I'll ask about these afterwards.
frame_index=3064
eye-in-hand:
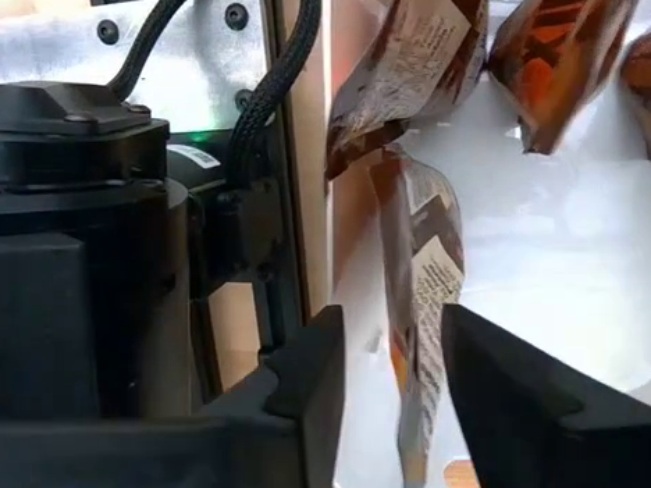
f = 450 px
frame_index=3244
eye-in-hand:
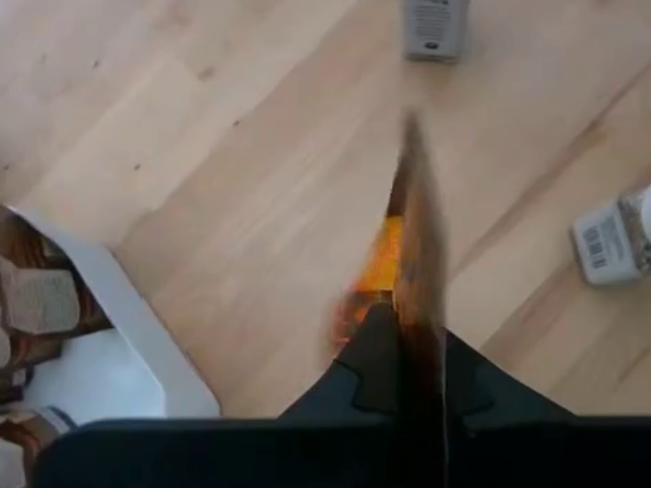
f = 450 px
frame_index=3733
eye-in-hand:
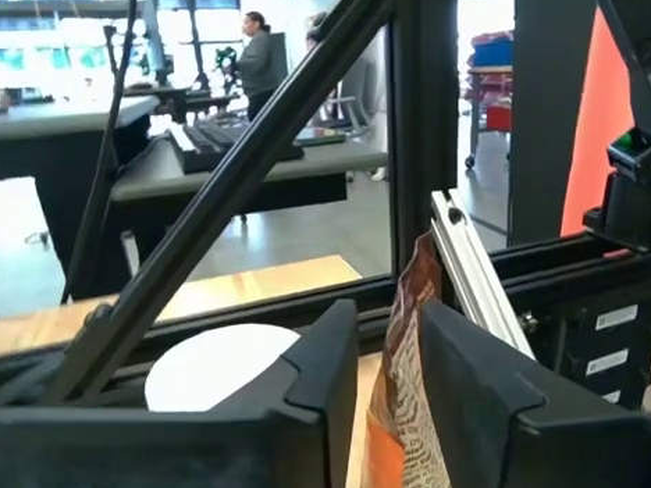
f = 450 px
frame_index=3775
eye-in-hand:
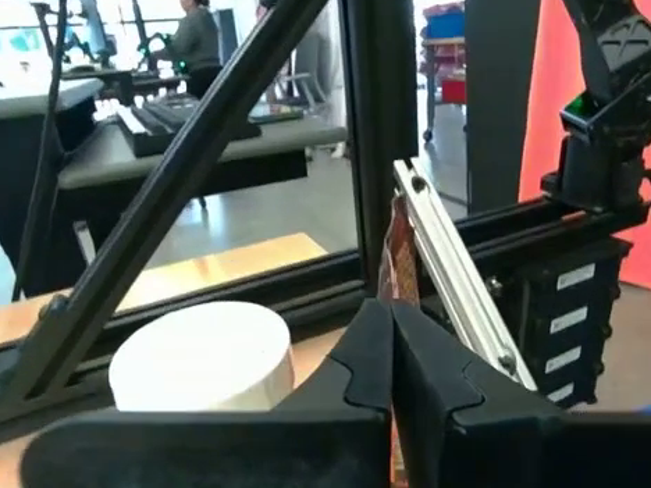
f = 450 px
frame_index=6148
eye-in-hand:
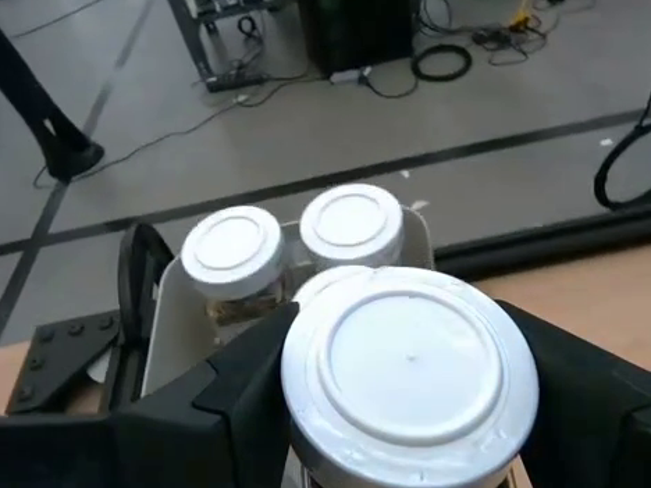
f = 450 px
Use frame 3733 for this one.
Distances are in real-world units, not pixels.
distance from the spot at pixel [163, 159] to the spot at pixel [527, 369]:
68.3 cm.
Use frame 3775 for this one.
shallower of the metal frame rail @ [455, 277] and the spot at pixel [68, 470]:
The spot at pixel [68, 470].
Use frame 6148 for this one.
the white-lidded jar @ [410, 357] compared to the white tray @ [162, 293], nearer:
The white-lidded jar.
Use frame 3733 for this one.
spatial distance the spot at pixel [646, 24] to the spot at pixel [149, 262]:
40.2 cm.
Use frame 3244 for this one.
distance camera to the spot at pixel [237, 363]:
31.5 cm.
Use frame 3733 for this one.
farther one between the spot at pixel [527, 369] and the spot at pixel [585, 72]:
The spot at pixel [585, 72].
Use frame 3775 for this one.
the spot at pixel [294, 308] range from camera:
29.6 cm.
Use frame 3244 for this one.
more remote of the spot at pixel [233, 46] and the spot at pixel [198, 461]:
The spot at pixel [233, 46].
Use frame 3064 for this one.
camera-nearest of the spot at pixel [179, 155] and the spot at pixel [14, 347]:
The spot at pixel [14, 347].
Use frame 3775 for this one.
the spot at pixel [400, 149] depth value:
27.5 cm.
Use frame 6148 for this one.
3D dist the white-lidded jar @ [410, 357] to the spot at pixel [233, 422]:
3.4 cm.
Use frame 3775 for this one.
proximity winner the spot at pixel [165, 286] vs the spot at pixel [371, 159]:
The spot at pixel [371, 159].
